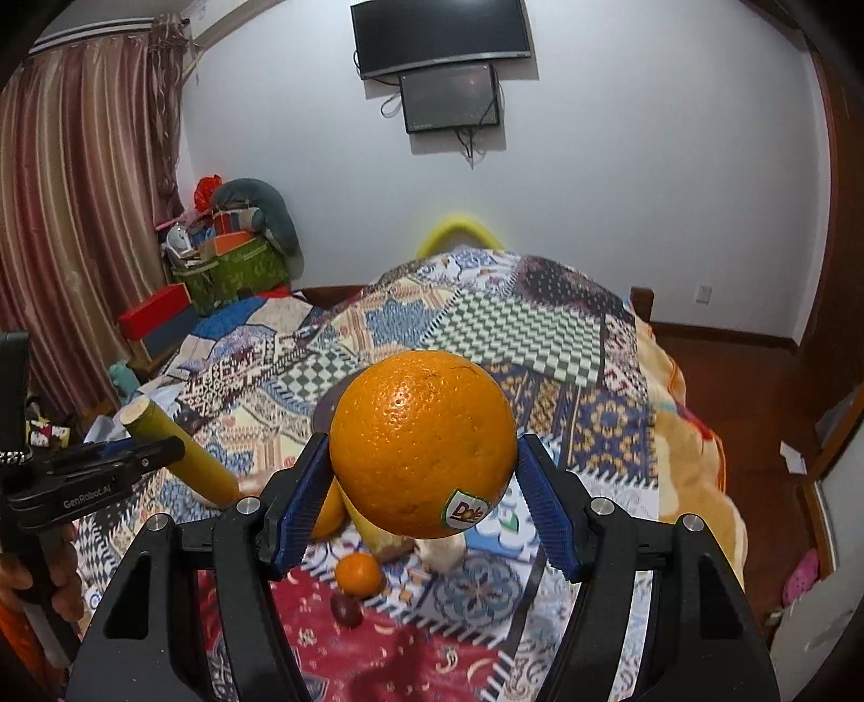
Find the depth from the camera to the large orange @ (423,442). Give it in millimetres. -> 90 millimetres
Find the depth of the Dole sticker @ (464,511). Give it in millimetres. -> 91 millimetres
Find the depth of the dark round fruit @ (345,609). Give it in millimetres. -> 171 millimetres
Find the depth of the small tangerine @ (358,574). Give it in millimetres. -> 186 millimetres
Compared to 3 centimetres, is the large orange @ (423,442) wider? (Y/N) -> Y
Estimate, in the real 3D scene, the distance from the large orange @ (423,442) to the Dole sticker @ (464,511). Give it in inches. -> 1.0 inches
